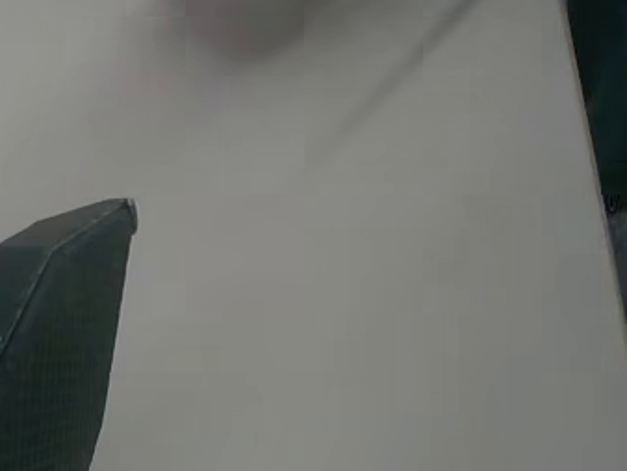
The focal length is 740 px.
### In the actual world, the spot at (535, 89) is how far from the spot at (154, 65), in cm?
Best guess: 15 centimetres.

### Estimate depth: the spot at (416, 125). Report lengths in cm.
27 centimetres.

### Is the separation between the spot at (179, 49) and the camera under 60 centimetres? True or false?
true

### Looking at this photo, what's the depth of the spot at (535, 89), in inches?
About 11 inches.

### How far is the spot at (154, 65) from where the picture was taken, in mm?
Estimated at 281 millimetres.

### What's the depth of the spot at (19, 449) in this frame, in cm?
That's 7 centimetres.

